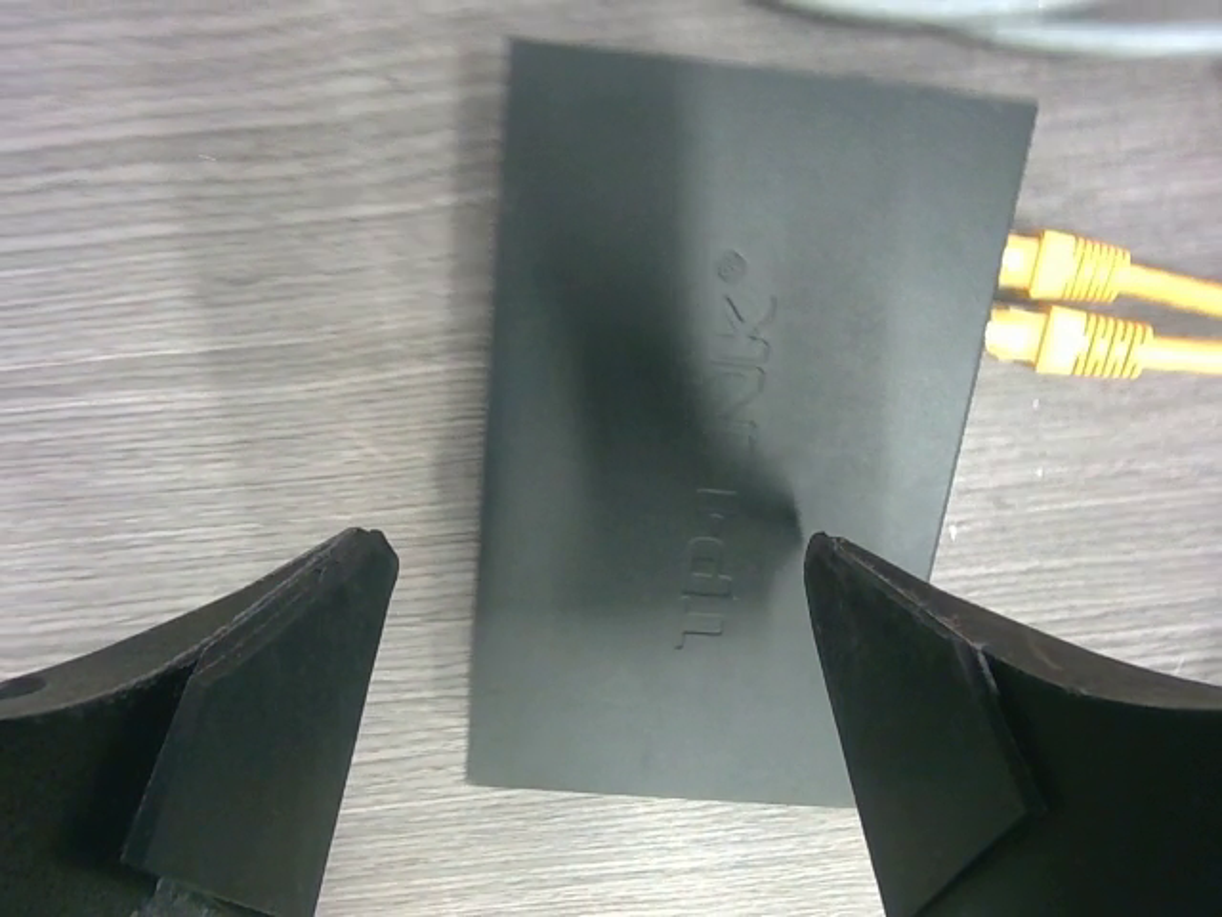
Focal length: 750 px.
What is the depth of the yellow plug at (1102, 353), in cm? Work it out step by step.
Real span ≈ 1.3 cm
Edge pixels: (1101, 377), (1106, 316)
Span in pixels = √((1106 − 1101)² + (377 − 316)²) = 61 px
Distance = focal length × real span / span in pixels = 750 × 1.3 / 61 = 16.0 cm
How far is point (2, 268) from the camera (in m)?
0.162
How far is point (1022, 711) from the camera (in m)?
0.074
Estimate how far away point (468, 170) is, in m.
0.160
